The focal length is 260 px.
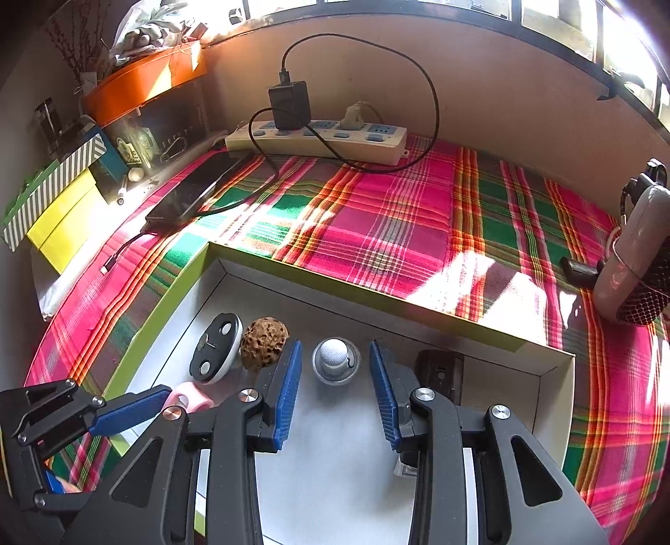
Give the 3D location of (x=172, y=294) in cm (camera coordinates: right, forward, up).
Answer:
(-10.2, 14.0, -0.8)

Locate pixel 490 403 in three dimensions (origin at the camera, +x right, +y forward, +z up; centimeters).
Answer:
(9.0, 11.5, -7.0)

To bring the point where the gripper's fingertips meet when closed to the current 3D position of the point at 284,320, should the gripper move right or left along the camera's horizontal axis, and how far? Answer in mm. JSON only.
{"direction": "left", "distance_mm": 32}

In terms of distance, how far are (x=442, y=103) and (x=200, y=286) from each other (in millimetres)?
371

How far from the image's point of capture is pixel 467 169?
26.5cm

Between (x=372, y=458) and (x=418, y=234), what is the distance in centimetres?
16.6

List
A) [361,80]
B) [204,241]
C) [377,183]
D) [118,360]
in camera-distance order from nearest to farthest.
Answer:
1. [118,360]
2. [204,241]
3. [377,183]
4. [361,80]

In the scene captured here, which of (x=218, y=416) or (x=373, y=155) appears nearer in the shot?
(x=218, y=416)

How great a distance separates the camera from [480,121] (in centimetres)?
26.8

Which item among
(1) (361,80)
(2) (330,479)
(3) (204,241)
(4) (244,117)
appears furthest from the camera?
(4) (244,117)

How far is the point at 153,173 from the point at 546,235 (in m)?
0.576

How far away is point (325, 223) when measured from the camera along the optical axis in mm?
210

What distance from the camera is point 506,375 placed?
0.402 ft

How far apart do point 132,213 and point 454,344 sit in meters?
0.402

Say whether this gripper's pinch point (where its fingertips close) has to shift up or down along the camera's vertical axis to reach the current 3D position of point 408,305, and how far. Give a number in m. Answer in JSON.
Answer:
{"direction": "up", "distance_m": 0.025}

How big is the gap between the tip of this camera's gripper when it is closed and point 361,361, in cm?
1.9

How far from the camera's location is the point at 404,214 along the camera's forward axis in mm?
217

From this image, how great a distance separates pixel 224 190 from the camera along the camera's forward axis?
10.55 inches

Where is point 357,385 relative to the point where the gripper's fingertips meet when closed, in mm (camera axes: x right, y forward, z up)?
(12, 3, -20)

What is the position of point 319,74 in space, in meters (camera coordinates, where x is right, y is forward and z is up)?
(-0.022, 0.305, 0.320)

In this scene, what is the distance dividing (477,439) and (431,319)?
6.8 centimetres

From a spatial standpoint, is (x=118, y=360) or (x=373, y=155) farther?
(x=373, y=155)

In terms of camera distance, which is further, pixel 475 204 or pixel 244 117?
pixel 244 117

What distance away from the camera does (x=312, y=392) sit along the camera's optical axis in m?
0.132

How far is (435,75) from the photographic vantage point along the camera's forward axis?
24.5cm

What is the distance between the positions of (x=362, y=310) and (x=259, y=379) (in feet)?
0.236

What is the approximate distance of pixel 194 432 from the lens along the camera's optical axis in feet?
0.204
